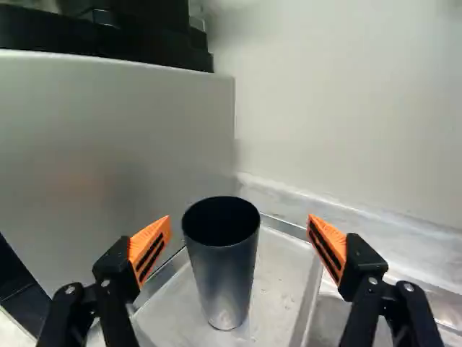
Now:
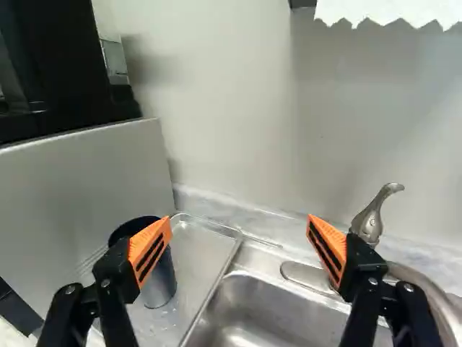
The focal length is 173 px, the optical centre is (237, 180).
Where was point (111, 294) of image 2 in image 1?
on the gripper
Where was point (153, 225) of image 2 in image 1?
on the gripper
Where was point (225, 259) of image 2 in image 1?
[309, 274]
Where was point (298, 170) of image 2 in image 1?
[431, 153]
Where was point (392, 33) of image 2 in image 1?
out of view
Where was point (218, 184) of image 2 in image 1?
[290, 172]
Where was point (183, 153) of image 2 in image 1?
[249, 132]
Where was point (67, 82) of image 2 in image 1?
out of view
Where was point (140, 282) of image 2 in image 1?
on the gripper
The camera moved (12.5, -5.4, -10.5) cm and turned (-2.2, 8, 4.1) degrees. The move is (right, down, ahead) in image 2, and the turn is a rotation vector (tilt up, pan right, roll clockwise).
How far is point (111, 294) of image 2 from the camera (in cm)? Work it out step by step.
Match in image 1: it moves with the camera, so can't triangulate
Depth ≈ 9.6 cm
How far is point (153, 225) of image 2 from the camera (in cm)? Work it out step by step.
Match in image 1: it moves with the camera, so can't triangulate
Depth ≈ 15.4 cm
